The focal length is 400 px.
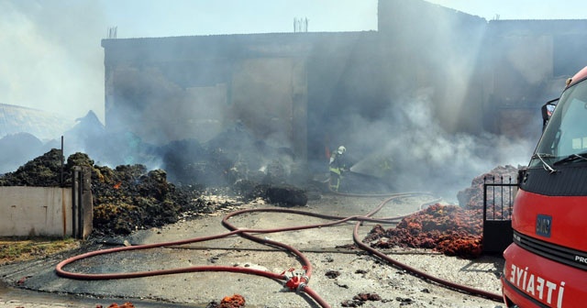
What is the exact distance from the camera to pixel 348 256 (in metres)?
6.98

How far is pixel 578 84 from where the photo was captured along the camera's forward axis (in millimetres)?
3100

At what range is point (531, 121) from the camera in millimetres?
19562

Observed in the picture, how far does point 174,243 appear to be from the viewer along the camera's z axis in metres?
7.60

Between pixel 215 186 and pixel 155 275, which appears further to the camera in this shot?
pixel 215 186

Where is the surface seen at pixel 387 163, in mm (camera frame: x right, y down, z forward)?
(4271, 438, 18312)

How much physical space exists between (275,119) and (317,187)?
6123mm

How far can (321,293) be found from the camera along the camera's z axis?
5.14 metres

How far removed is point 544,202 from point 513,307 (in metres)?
0.90

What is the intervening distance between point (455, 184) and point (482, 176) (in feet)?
21.6

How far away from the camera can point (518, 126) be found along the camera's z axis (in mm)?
19641

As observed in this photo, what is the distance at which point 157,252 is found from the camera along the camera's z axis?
730cm

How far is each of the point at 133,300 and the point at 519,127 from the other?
19.8 meters

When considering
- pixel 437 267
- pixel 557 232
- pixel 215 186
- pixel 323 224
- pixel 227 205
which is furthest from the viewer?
pixel 215 186

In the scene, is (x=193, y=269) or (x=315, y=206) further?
(x=315, y=206)

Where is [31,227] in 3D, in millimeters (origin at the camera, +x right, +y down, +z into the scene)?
(-5166, 1457, 7953)

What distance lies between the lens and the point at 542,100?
19.8m

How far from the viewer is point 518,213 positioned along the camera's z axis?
312 cm

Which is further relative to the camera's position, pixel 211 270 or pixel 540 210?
pixel 211 270

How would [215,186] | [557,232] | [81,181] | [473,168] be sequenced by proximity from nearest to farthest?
[557,232]
[81,181]
[215,186]
[473,168]

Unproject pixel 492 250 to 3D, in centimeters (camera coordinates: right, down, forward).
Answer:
(323, 157, 655)

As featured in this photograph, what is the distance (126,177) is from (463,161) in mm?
14482

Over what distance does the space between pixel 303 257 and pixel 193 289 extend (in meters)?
1.82
